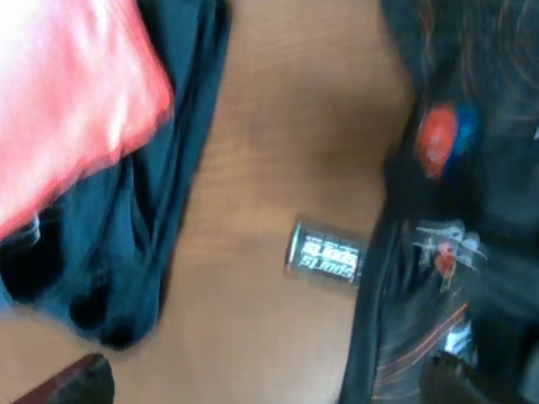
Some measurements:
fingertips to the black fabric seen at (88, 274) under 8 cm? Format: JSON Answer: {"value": false}
